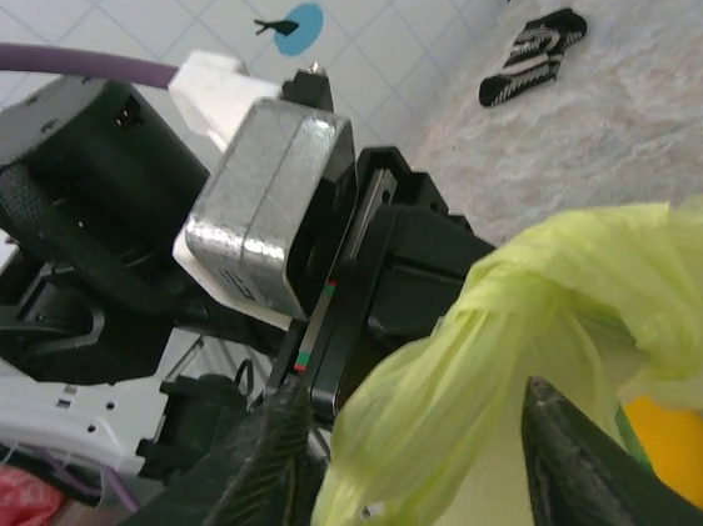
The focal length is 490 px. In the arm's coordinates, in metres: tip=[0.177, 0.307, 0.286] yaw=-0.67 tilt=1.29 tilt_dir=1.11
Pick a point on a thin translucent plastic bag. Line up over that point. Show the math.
Thin translucent plastic bag: at (423, 454)
Going straight down, the gripper lands at: (442, 421)
Gap right in the image ≈ -0.006 m
Gap up in the image ≈ -0.006 m
Image right, in the arm's axes = (cos(yaw), sin(yaw)) = (cos(-0.67), sin(-0.67)) = (0.784, -0.621)
Image up, in the arm's axes = (-sin(yaw), cos(yaw)) = (0.621, 0.784)
Move = gap right · image right + gap up · image up = -0.006 · (0.784, -0.621) + (-0.006) · (0.621, 0.784) = (-0.008, -0.001) m
Goal = tip + move = (0.177, 0.307) + (-0.008, -0.001) = (0.169, 0.306) m
Distance to move = √((-0.008)² + (-0.001)²) = 0.008 m
Lined up before moving (within 0.02 m)? 0.008 < 0.02, so yes
